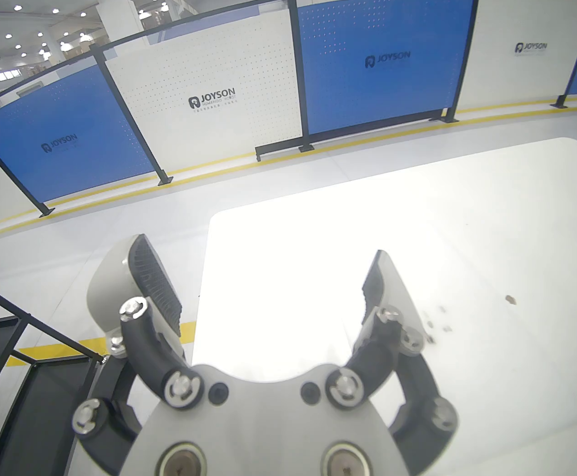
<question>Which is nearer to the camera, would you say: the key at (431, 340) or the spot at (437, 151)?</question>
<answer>the key at (431, 340)</answer>
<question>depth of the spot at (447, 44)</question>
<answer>1.73 m</answer>
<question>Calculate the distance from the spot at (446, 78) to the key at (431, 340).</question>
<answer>2.58 m</answer>
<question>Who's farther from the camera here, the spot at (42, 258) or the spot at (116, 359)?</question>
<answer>the spot at (42, 258)</answer>
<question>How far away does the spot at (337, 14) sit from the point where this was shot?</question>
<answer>1.51 m</answer>
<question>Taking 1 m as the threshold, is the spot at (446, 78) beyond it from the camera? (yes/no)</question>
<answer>yes</answer>
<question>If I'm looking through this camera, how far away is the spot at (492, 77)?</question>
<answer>1.95 m</answer>
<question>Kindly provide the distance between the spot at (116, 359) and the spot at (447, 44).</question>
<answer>2.71 m</answer>
